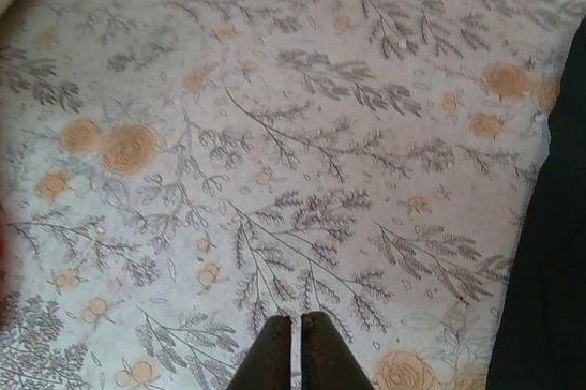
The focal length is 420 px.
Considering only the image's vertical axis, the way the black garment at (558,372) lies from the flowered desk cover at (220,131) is down.
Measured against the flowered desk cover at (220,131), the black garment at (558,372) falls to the right in the image.
